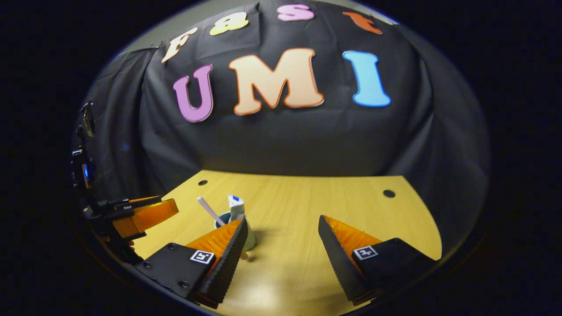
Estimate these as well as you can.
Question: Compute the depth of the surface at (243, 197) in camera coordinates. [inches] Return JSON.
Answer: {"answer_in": 20.8}

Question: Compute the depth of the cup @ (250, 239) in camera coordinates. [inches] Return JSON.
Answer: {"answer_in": 11.6}

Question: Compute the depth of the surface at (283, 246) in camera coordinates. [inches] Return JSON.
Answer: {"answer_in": 12.0}

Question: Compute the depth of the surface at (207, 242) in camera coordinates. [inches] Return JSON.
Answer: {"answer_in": 3.3}

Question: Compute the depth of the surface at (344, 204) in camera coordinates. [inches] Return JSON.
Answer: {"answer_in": 17.1}

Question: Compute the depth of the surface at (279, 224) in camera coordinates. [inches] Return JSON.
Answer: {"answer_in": 15.3}

